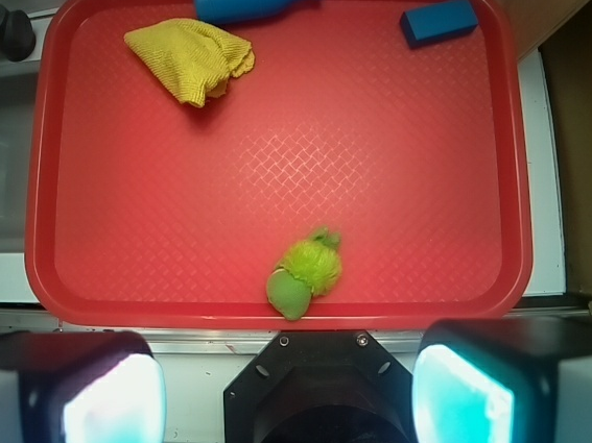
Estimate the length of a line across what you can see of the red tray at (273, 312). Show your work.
Physical size ≈ 42.2 cm
Opposite edges: (31, 152), (524, 152)
Size in the image = 524 − 31 = 493 px
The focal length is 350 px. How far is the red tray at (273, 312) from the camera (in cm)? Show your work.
Distance = focal length × physical size ÷ size in the image = 350 × 42.2 ÷ 493 = 30.0 cm
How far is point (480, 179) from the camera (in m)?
0.290
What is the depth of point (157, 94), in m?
0.300
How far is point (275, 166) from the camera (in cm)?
29.4
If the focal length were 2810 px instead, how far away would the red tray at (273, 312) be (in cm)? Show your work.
Distance = focal length × physical size ÷ size in the image = 2810 × 42.2 ÷ 493 = 240.5 cm
